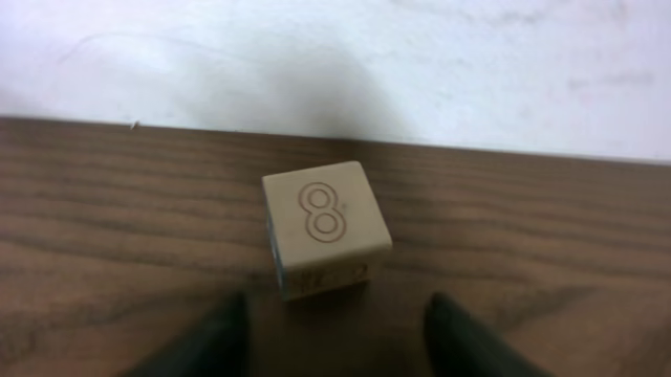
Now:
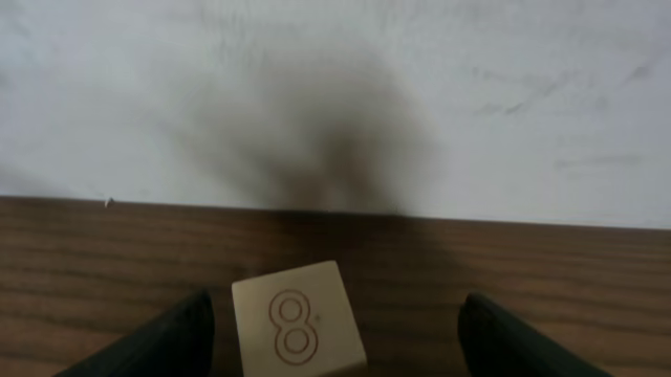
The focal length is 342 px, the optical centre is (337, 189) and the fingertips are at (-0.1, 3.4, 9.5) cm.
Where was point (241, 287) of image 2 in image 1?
[272, 180]
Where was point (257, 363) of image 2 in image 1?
[290, 240]
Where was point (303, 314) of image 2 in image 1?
[331, 202]
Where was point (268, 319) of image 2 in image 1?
[299, 206]
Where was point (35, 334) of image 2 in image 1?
[77, 234]
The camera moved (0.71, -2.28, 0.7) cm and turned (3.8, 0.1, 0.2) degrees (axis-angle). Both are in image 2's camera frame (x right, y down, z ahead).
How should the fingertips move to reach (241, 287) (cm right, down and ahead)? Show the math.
Match in image 1: (272, 180)
Lens distortion: small
Corrected for the turn = (272, 180) rotated by (-3.8, -0.1, -0.2) degrees = (271, 203)
Shift in y = 203 - 287 = -84 px
Pixels from centre = 203 - 189 = 14 px
Depth = (focal length * move down - pixels from centre * move ahead) / shift = (342 * (-2.28) - 14 * 0.7) / (-84) = (-779.76 - 9.8) / (-84) = -789.56 / (-84) = 9.4 cm
Right of the camera = (x - centre x) * depth / focal length = (241 - 337) * 9.4 / 342 = -2.6 cm
Down from the camera = (y - centre y) * depth / focal length = (287 - 189) * 9.4 / 342 = 2.7 cm
Offset = (right, down, depth) - fingertips = (-2.6, 2.7, 9.4) - (-0.1, 3.4, 9.5) = (-2.5, -0.7, -0.1) cm
Between the fingers? maybe
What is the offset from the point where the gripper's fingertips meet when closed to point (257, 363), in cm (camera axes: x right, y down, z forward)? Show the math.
Match in image 1: (290, 240)
Lens distortion: small
Corrected for the turn = (290, 240) rotated by (-3.8, -0.1, -0.2) degrees = (289, 264)
Shift in y = 264 - 363 = -99 px
Pixels from centre = 264 - 189 = 75 px
Depth = (focal length * move down - pixels from centre * move ahead) / shift = (342 * (-2.28) - 75 * 0.7) / (-99) = (-779.76 - 52.5) / (-99) = -832.26 / (-99) = 8.4 cm
Right of the camera = (x - centre x) * depth / focal length = (257 - 337) * 8.4 / 342 = -2.0 cm
Down from the camera = (y - centre y) * depth / focal length = (363 - 189) * 8.4 / 342 = 4.3 cm
Offset = (right, down, depth) - fingertips = (-2.0, 4.3, 8.4) - (-0.1, 3.4, 9.5) = (-1.9, 0.9, -1.1) cm
Between the fingers? yes
